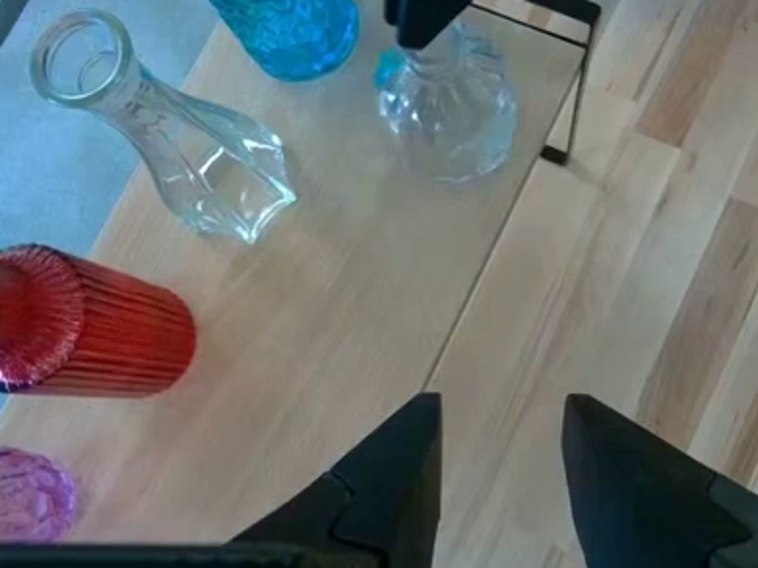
1. To get to the red vase at [45, 318] in this view, which way must the teal vase at [285, 8] slide, left or right?
left
2. Is the red vase at [45, 318] down or up from the teal vase at [285, 8], going by the image?
down
3. If the gripper were moved 0.071 m forward, would its fingertips stop short of the red vase at [45, 318]?
yes
